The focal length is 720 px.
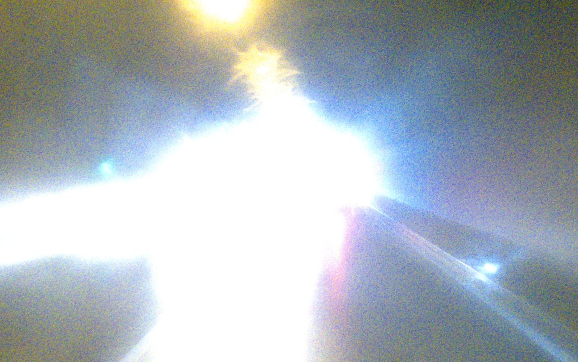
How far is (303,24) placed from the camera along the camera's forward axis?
702 inches

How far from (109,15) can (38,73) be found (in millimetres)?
2214

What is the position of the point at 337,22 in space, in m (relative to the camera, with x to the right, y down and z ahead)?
(1.21, -3.76, 17.85)

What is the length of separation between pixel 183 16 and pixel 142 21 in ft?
3.30

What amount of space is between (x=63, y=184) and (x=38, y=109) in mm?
2490

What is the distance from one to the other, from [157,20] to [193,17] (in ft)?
2.87

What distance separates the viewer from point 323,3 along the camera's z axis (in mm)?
17549

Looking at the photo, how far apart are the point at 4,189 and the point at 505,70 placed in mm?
10628

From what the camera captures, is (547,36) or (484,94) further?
(484,94)

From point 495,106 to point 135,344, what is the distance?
10.9 metres

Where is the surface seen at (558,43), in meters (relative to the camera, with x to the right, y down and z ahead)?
(4.13, -2.00, 10.79)

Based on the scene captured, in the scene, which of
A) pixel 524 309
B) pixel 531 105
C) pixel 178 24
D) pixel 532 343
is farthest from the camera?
pixel 178 24

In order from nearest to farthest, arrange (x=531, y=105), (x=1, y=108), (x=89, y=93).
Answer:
(x=531, y=105) → (x=1, y=108) → (x=89, y=93)

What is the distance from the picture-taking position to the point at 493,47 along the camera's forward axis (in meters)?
14.0

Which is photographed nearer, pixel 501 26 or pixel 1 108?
pixel 501 26

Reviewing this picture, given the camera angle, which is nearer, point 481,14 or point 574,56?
point 574,56

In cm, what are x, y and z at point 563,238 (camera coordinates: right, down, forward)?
(412, 82, 1057)

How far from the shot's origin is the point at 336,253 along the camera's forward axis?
2703 cm

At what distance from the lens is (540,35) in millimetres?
11415

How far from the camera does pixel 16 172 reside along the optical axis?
53.2 feet

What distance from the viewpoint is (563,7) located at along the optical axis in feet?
34.0

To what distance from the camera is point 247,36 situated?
20.3 m

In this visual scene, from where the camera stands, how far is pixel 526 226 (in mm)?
12632
